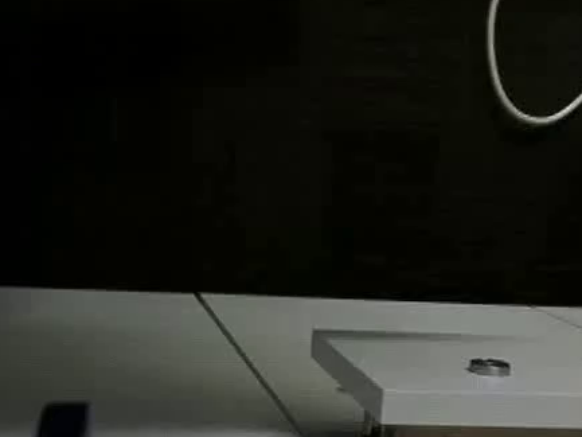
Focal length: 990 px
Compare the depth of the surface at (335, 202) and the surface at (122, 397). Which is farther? surface at (335, 202)
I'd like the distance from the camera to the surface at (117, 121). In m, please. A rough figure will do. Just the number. 1.2
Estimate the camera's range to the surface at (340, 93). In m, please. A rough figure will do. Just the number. 1.3
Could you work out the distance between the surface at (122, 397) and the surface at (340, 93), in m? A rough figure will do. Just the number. 0.7
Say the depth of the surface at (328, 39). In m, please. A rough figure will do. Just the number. 1.3
